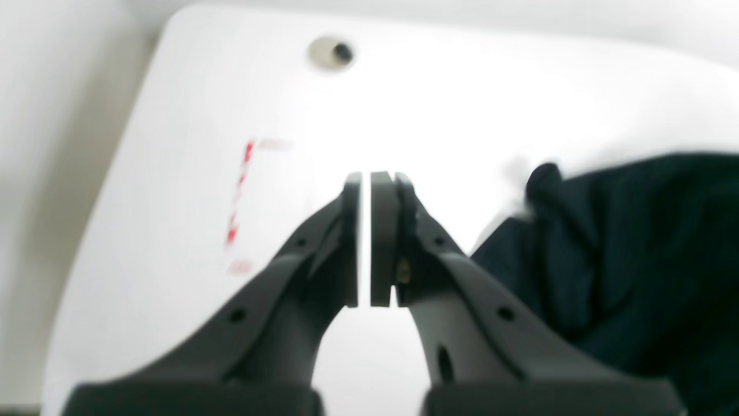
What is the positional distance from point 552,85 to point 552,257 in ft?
0.77

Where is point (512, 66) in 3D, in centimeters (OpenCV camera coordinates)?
(18.4, -19.4, 41.8)

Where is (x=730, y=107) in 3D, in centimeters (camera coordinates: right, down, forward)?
(45.5, -13.3, 39.1)

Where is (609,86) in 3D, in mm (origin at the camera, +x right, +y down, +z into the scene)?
(305, -162, 405)

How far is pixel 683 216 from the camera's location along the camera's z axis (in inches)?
12.85

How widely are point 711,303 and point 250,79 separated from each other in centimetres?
55.6

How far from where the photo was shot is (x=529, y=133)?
37.8 cm

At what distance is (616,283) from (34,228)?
639 millimetres

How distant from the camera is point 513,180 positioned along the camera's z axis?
0.35 metres

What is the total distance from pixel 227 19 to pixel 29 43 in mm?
224

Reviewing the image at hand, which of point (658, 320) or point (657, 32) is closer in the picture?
point (658, 320)

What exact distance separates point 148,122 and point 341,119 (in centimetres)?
23.4

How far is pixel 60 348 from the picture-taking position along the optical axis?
289mm

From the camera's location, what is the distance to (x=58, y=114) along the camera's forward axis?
0.38 m

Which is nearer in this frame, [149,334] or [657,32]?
[149,334]

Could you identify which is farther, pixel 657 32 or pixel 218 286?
pixel 657 32

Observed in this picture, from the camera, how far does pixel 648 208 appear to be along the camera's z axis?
13.21 inches

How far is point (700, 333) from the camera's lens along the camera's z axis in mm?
281

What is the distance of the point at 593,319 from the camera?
30.3 cm

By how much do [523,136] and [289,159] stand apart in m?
0.28

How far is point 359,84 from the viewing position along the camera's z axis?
15.91 inches
